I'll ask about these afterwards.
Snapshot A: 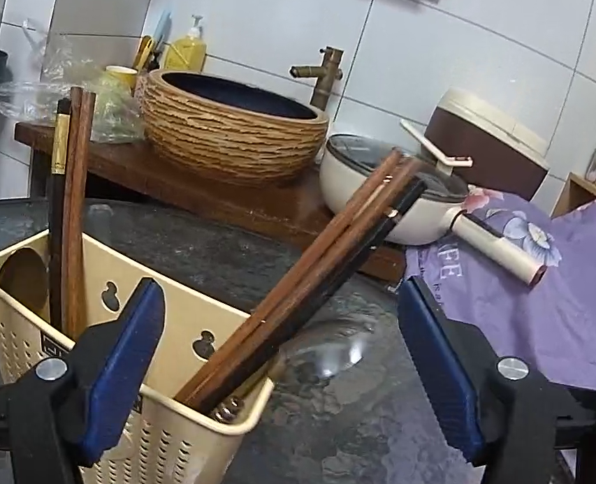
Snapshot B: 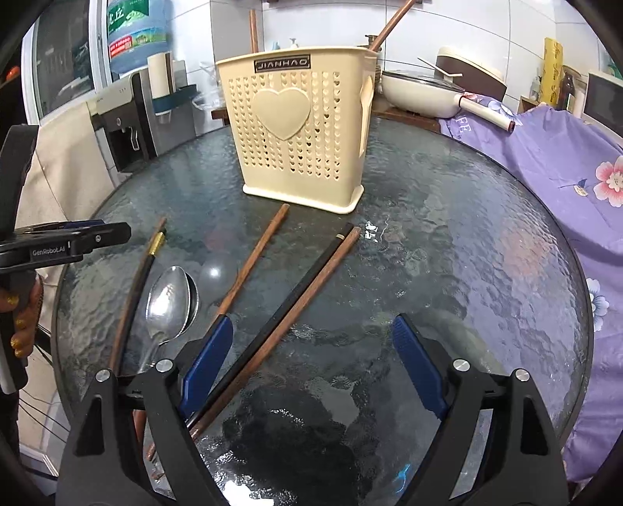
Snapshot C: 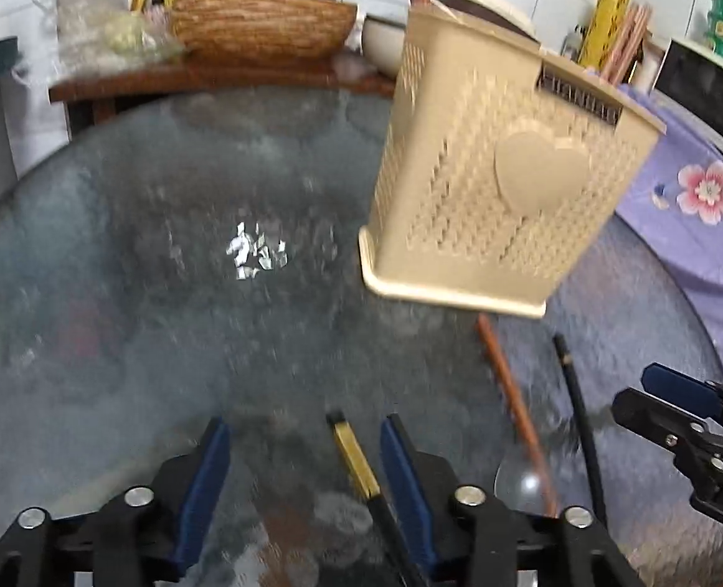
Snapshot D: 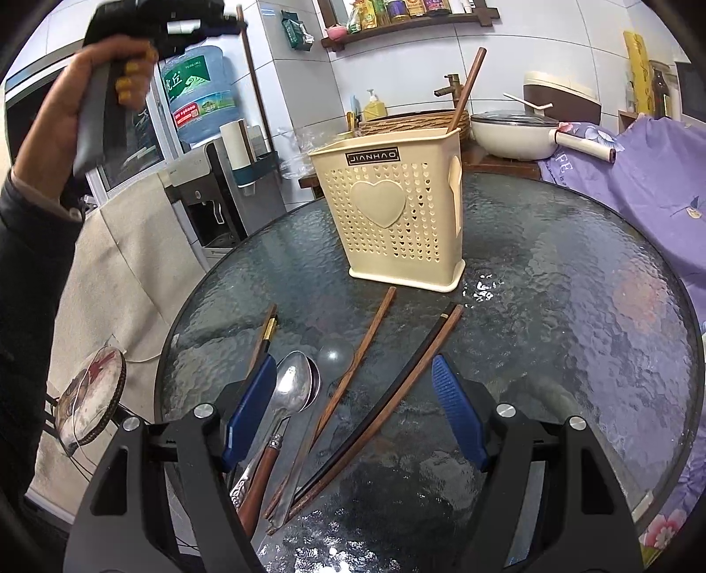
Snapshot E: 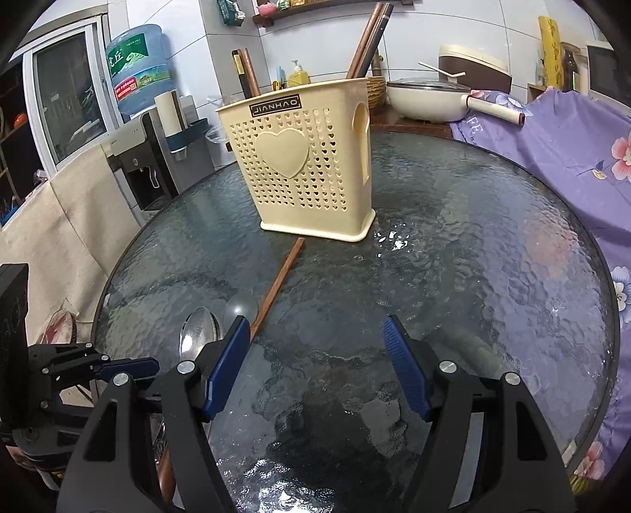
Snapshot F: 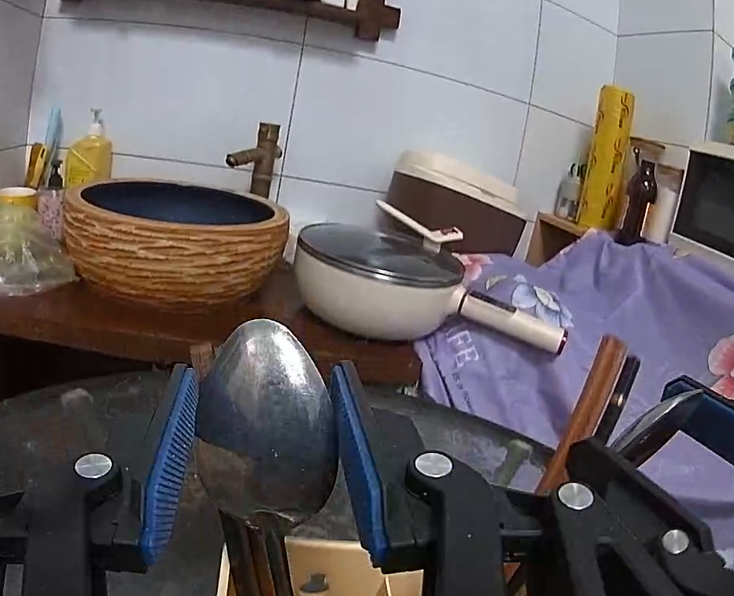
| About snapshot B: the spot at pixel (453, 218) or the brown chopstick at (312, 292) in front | The brown chopstick at (312, 292). |
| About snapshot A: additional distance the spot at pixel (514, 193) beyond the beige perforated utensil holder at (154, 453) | 69.2 cm. |
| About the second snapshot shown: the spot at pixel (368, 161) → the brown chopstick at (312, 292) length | 24.6 cm. |
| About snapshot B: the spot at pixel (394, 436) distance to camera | 10.0 cm. |
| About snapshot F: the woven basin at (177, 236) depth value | 60.0 cm. |
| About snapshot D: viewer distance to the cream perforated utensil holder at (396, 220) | 25.0 cm. |
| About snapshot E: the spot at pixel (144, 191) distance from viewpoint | 88.0 cm. |
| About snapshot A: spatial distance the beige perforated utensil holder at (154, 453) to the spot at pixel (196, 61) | 103.8 cm. |
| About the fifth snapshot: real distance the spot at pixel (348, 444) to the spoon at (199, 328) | 13.6 cm. |
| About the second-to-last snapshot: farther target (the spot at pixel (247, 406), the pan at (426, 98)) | The pan at (426, 98). |
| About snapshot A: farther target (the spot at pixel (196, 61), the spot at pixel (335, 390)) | The spot at pixel (196, 61). |
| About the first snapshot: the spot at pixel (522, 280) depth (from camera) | 62.3 cm. |
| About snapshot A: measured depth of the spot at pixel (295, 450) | 32.2 cm. |
